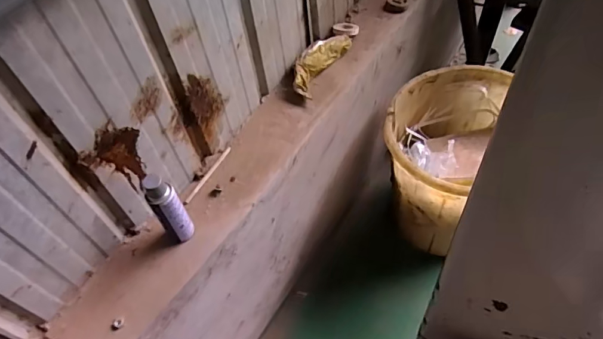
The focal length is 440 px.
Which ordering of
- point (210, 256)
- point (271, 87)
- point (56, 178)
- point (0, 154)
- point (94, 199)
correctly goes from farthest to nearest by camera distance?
point (271, 87), point (210, 256), point (94, 199), point (56, 178), point (0, 154)

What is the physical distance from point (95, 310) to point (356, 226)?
0.90 metres

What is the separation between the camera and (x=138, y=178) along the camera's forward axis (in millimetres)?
832

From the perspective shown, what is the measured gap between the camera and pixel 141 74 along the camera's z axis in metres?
0.73

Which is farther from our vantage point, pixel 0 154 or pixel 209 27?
pixel 209 27

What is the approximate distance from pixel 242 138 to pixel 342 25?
1.473 ft

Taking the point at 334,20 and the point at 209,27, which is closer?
the point at 209,27

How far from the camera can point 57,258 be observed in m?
0.76

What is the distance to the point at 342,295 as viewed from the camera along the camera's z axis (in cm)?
148.9

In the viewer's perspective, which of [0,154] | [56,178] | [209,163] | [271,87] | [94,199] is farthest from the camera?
[271,87]

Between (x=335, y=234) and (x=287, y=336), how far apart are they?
368 mm

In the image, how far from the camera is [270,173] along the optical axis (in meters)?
0.96

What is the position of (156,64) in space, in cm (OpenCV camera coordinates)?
(-24.7, -18.0, 75.3)

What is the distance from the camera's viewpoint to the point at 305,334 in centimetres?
145.4

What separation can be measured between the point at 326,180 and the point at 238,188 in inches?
14.07

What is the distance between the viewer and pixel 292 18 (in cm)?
103.8

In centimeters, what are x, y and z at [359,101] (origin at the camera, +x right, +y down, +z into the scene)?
(16.0, -18.6, 120.9)

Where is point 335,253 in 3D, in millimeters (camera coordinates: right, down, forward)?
(118, 289, 1518)

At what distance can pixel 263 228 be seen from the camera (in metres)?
1.04

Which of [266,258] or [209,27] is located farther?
[266,258]

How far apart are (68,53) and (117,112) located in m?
0.14

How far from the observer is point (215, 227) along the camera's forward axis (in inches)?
35.04

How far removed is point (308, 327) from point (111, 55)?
110.5cm
